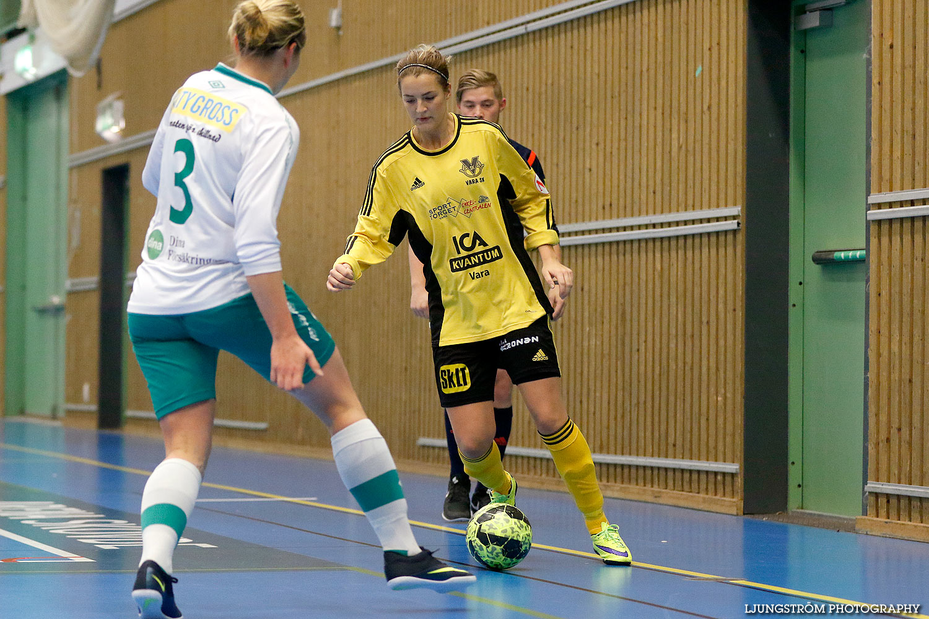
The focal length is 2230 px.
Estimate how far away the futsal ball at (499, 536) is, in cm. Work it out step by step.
Opposite edges: (498, 503), (498, 570)
True size across the view: about 23.8 cm
Size in the image = 570 - 503 = 67 px
Depth = focal length * true size / size in the image = 2230 * 23.8 / 67 = 792.1 cm
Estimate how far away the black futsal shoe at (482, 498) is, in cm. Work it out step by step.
Opposite edges: (477, 482), (477, 511)
True size across the view: about 14.2 cm
Size in the image = 511 - 482 = 29 px
Depth = focal length * true size / size in the image = 2230 * 14.2 / 29 = 1091.9 cm
